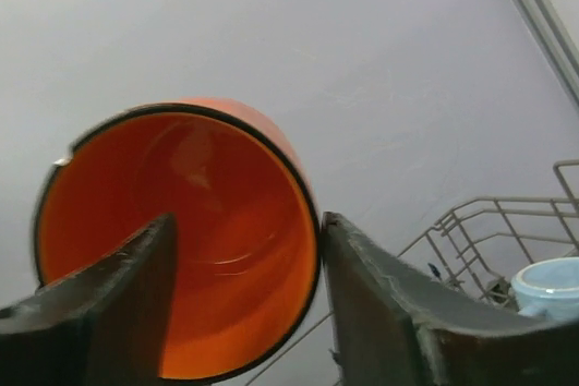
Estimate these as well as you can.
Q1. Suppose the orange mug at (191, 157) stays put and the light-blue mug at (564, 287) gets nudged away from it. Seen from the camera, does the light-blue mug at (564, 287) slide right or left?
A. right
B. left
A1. A.

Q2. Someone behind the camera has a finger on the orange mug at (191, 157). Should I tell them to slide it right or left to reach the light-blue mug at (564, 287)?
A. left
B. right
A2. B.

